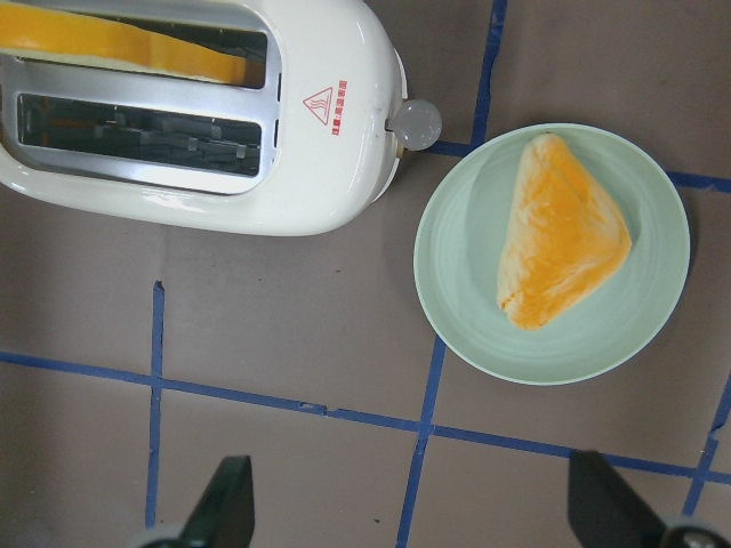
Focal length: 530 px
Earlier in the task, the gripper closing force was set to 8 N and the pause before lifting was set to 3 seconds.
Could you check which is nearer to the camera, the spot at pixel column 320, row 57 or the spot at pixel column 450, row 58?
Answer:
the spot at pixel column 320, row 57
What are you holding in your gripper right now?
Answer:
Nothing, the gripper is empty.
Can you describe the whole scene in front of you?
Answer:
A white toaster sits at the upper left with a yellow-orange topped piece in one slot and the other slot empty. To its right, a pale green plate holds a triangular, bread-like piece with an orange top. Both rest on a brownish surface marked with lines of blue tape, and two dark gripper fingers show at the bottom.
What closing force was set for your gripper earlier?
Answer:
8 N
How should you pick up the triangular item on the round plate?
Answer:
Grip it gently around its sides, as it looks soft and could be squashed.
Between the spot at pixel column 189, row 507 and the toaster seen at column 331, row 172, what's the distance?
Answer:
402 millimetres
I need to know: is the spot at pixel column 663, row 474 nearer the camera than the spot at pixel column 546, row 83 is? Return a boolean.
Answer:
false
